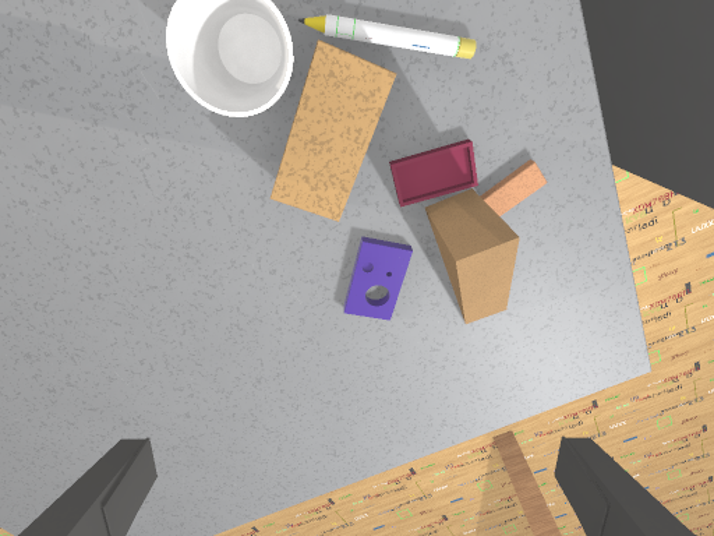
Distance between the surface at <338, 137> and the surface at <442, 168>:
12 cm
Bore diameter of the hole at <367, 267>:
1 cm
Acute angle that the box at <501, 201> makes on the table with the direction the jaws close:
39°
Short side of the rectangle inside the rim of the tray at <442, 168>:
4 cm
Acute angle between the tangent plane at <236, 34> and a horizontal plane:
0°
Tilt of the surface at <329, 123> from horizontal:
0°
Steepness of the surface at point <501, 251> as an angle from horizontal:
36°
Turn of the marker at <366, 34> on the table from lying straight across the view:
8°
